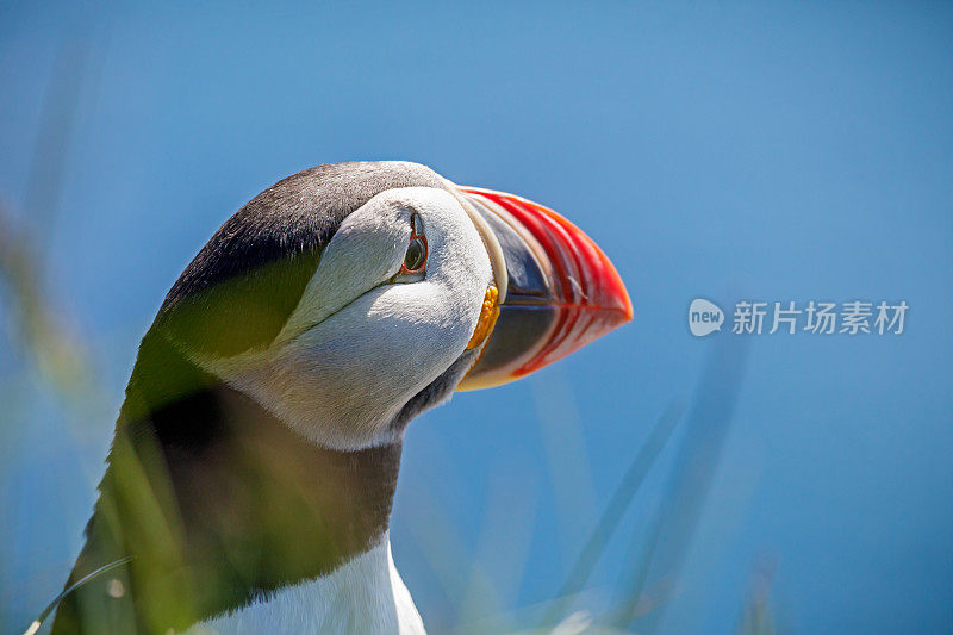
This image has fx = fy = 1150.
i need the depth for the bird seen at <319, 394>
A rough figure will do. 208 mm
